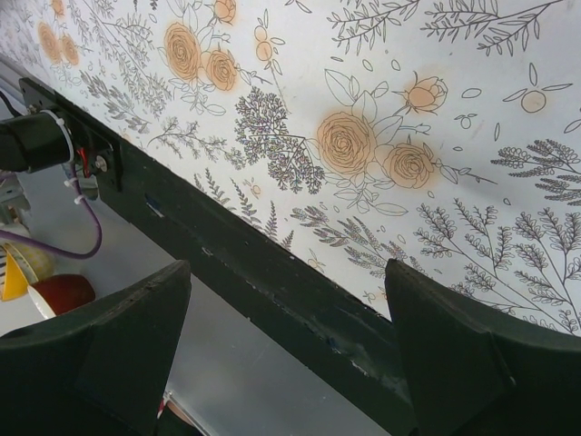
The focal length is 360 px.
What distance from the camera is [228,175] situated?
0.973ft

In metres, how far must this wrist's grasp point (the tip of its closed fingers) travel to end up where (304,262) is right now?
0.14

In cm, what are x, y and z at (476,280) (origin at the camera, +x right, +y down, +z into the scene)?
(10.8, 3.4, 20.7)

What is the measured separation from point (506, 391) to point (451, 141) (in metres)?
0.14

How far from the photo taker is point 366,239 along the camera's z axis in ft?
0.79

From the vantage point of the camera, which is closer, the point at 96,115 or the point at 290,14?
the point at 290,14

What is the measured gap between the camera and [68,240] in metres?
0.65

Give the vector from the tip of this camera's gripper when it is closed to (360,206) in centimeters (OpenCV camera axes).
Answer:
(4.7, -2.9, 8.3)

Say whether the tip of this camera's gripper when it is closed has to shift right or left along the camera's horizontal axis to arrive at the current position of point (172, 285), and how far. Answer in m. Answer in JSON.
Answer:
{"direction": "left", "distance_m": 0.041}

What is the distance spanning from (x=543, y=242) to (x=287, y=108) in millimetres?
164

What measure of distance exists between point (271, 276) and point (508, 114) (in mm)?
222

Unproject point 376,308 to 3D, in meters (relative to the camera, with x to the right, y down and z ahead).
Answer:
(0.063, 0.064, 0.264)

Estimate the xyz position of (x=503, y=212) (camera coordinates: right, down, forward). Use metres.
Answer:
(0.109, -0.005, 0.181)

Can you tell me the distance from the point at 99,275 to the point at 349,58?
0.60 m

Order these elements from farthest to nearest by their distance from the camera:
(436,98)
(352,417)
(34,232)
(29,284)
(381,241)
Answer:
1. (34,232)
2. (29,284)
3. (352,417)
4. (381,241)
5. (436,98)

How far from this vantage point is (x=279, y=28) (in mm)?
211

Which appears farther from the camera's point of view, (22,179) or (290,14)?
(22,179)

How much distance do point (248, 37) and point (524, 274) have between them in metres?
0.21

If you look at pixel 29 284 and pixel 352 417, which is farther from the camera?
pixel 29 284

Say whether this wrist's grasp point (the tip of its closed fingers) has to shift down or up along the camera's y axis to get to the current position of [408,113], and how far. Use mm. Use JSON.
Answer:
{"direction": "up", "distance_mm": 76}

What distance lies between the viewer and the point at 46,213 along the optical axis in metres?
0.65

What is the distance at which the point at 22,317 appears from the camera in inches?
29.96

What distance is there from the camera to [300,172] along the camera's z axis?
0.25 m

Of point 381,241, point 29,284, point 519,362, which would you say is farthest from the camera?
point 29,284

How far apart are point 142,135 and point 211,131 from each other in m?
0.10

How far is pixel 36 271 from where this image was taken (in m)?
0.71

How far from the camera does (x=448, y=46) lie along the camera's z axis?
0.537 ft
